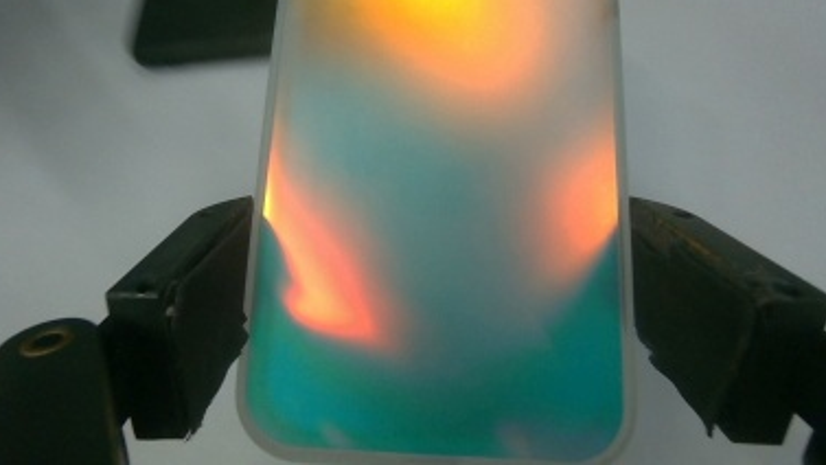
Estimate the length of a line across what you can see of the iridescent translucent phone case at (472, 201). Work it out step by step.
Real size ≈ 6.4 cm
Edges: (261, 201), (625, 201)
Size in the image = 625 - 261 = 364 px
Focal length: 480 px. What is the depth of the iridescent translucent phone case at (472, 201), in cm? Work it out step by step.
Distance = focal length * real size / size in the image = 480 * 6.4 / 364 = 8.4 cm
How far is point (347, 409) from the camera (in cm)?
7.9
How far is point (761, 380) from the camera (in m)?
0.066
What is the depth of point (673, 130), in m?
0.184
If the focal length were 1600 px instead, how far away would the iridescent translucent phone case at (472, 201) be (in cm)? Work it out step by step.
Distance = focal length * real size / size in the image = 1600 * 6.4 / 364 = 28.1 cm
